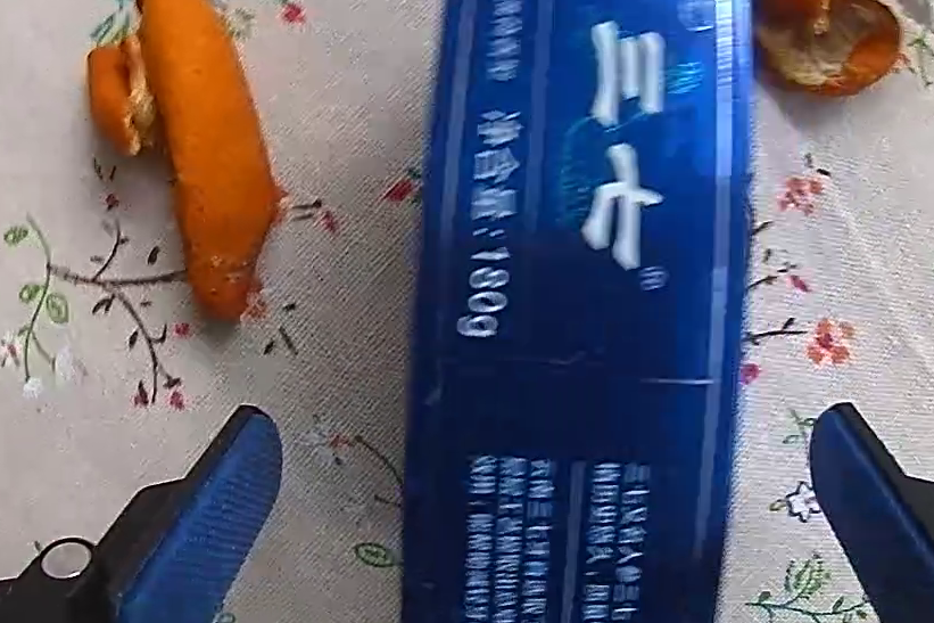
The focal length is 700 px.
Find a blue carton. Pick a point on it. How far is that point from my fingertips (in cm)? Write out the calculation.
Where the fingertips would meet: at (556, 421), depth ≈ 12.9 cm
Blue carton: at (591, 148), depth ≈ 8.9 cm
Forward = object depth - fingertip depth = 8.9 - 12.9 = -4.0 cm
Right of the fingertips ≈ 0.4 cm
Down from the fingertips ≈ -4.7 cm
Total distance = √(forward² + right² + down²) = √((-4.0)² + 0.4² + (-4.7)²) = 6.2 cm
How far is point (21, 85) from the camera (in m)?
0.136
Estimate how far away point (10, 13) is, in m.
0.138
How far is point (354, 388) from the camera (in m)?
0.135
